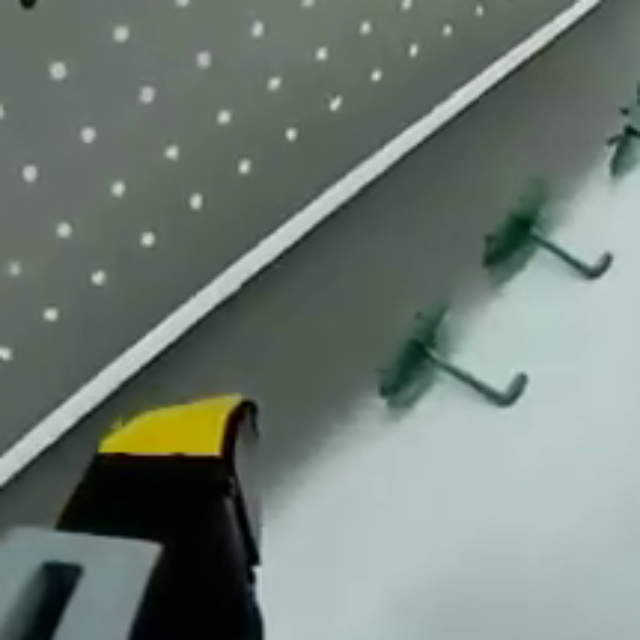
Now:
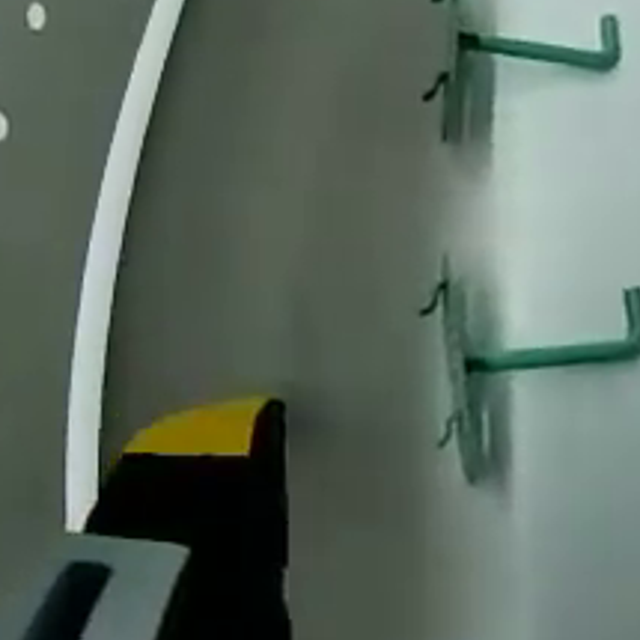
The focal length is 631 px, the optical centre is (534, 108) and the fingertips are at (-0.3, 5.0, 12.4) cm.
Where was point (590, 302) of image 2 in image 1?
[500, 367]
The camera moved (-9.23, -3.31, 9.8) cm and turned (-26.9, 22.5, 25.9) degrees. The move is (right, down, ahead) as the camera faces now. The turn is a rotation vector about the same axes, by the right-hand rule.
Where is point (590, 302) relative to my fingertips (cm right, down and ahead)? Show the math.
Same point in image 1: (500, 367)
Lens distortion: noticeable, but triangulation still works here
With the camera's turn undone = (500, 367) rotated by (26.9, -22.5, -25.9) degrees = (305, 116)
Shift in x = 305 − 590 = -285 px
Pixels from centre = 305 − 534 = -229 px
Depth = (focal length × move right − pixels from centre × move ahead) ÷ shift = (631 × (-9.23) − (-229) × 9.8) ÷ (-285) = (-5824.13 − (-2244.2)) ÷ (-285) = -3579.93 ÷ (-285) = 12.6 cm
Right of the camera ≈ 1.2 cm
Down from the camera ≈ 4.0 cm
From the fingertips = (right, down, depth) − fingertips = (1.2, 4.0, 12.6) − (-0.3, 5.0, 12.4) = (1.5, -1.0, 0.2) cm
If I closed now, would that point be between the fingertips? maybe
